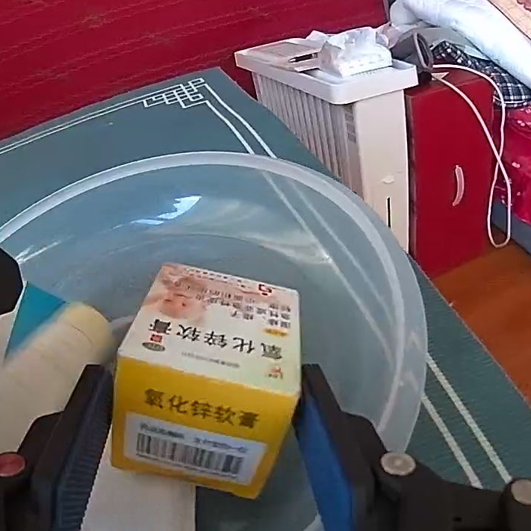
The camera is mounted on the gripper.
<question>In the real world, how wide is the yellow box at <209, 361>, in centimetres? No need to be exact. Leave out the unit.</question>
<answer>4</answer>
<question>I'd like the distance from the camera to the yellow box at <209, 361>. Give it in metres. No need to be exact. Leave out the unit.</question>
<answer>0.11</answer>
